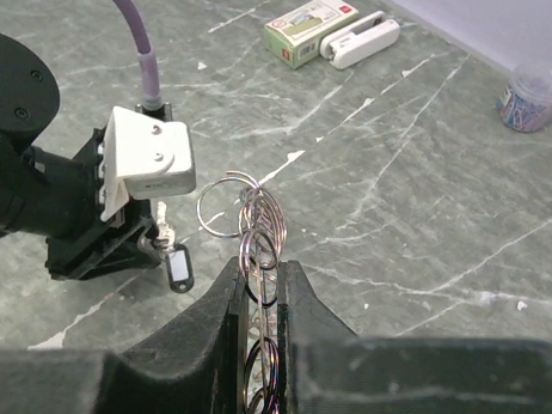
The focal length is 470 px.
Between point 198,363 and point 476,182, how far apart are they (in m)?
0.476

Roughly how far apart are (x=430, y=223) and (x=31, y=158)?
350 mm

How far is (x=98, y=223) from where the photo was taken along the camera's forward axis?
31.5 cm

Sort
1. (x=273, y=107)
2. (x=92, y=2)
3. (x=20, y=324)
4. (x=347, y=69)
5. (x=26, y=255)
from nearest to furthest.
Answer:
(x=20, y=324)
(x=26, y=255)
(x=273, y=107)
(x=347, y=69)
(x=92, y=2)

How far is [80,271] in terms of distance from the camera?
0.357 meters

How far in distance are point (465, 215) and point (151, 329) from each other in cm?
31.7

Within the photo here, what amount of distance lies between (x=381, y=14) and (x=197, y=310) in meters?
0.581

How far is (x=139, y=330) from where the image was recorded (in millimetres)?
399

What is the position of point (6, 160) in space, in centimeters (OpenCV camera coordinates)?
(-14.0, -2.4, 24.6)

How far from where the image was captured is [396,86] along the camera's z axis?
56.3cm

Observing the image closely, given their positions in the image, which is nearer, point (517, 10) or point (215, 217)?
point (215, 217)

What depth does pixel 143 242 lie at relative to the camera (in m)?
0.370

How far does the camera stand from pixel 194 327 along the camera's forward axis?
0.090m

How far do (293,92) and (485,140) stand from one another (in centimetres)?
22.5

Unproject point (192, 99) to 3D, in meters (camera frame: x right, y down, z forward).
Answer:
(-0.096, -0.124, 0.547)

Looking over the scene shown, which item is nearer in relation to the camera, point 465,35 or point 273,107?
point 273,107

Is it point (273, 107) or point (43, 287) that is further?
point (273, 107)

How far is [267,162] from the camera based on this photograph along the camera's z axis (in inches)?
19.64

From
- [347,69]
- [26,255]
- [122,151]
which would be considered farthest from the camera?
[347,69]

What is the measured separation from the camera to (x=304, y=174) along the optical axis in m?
0.490

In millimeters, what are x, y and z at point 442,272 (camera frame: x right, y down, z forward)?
(155, 60, 431)

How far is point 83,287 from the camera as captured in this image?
0.420 m

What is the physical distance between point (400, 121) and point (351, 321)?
24.6 centimetres
